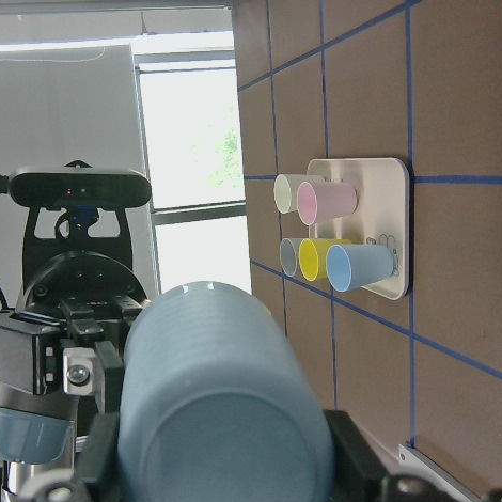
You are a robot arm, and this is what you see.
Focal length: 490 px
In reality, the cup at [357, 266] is 6.6cm wide.
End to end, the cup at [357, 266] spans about 10.1cm.
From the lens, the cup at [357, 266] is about 75.7cm away.
